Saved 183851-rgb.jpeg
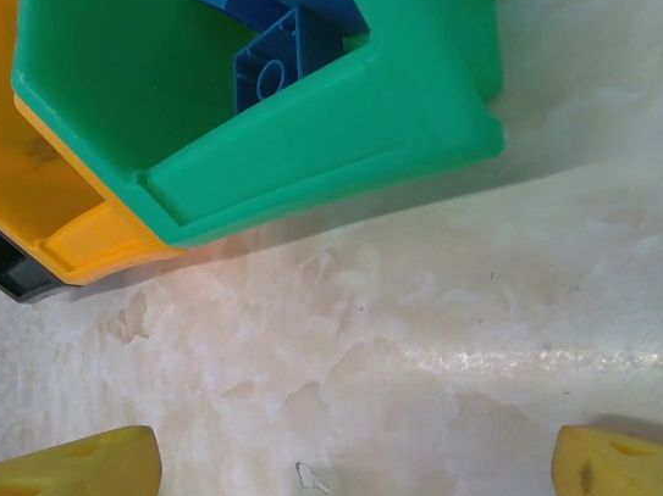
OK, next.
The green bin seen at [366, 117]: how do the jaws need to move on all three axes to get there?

0.1 inches to the right, 2.3 inches up, 1.2 inches forward

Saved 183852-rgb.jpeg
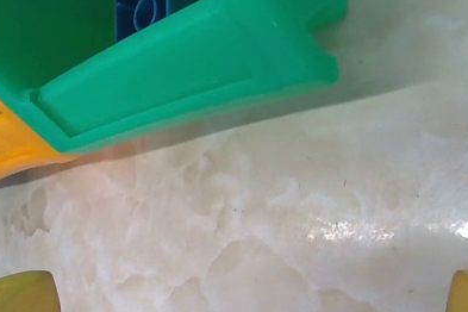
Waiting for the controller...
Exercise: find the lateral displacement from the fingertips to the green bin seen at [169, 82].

0.9 inches to the left

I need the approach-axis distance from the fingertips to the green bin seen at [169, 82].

Approx. 1.8 inches

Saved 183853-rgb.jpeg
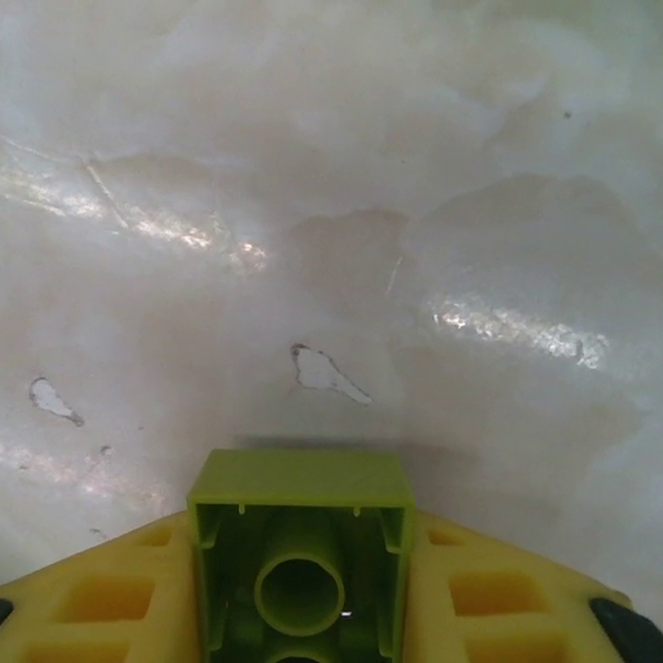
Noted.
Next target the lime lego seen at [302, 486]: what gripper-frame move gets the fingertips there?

0.1 inches to the right, 0.7 inches up, 0.3 inches back

